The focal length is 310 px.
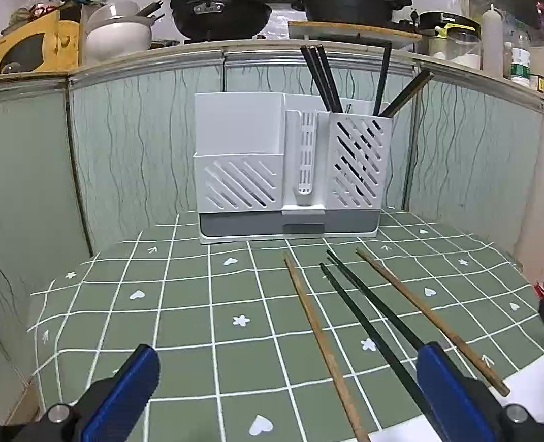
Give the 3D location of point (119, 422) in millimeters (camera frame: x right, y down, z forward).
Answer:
(-47, 58, 70)

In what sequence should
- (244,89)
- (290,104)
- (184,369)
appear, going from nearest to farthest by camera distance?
(184,369) < (290,104) < (244,89)

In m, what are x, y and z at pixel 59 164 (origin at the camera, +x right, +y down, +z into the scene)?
(-0.580, -0.174, 0.704)

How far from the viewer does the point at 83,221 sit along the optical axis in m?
0.827

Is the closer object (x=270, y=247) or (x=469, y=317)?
(x=469, y=317)

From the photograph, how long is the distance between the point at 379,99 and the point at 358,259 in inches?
7.74

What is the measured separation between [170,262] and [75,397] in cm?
19.6

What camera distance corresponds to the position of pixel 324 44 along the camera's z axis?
0.631 metres

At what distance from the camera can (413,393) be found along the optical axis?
177 millimetres

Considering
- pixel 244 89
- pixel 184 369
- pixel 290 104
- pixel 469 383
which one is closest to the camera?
pixel 469 383

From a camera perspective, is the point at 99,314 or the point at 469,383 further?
the point at 99,314

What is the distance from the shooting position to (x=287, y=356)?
8.50 inches

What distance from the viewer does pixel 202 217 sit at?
375mm

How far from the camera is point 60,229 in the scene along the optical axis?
0.718 metres

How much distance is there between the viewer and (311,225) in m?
0.396

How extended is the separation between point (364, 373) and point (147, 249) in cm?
29.6

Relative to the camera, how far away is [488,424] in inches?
2.06

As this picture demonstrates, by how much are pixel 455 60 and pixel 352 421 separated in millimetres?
871

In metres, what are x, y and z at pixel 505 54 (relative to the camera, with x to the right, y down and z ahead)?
(0.672, -0.529, 0.638)

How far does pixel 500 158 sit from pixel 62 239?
1217mm

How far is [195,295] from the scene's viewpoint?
28.5cm

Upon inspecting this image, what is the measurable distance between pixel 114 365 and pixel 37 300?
0.535 ft

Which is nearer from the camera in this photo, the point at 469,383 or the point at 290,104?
the point at 469,383
